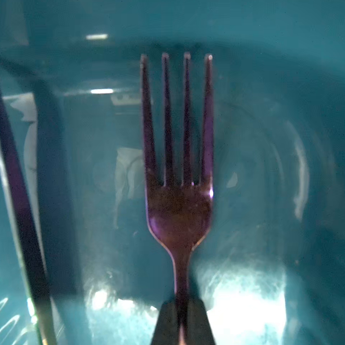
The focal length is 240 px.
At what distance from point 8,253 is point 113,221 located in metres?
0.045

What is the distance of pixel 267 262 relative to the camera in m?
0.090

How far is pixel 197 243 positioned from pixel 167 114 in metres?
0.042

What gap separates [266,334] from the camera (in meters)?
0.098

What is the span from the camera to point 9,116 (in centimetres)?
8.1

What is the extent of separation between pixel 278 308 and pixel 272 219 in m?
0.038

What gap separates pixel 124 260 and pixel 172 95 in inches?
2.28

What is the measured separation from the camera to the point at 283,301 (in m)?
0.095

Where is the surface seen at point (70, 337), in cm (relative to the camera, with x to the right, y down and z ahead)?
(-4.2, 6.4, 9.9)

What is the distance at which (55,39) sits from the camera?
0.068 meters

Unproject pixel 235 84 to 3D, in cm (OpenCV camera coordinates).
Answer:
(2.0, -2.5, 7.5)

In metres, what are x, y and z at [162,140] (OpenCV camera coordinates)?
(-0.003, -0.010, 0.081)

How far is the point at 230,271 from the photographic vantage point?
0.090 meters

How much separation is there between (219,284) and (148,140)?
58 mm

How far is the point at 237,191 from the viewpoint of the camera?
0.270 feet

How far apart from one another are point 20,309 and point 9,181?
53 mm

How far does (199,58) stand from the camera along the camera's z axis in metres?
0.073

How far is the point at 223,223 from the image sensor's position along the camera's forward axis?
0.084 m
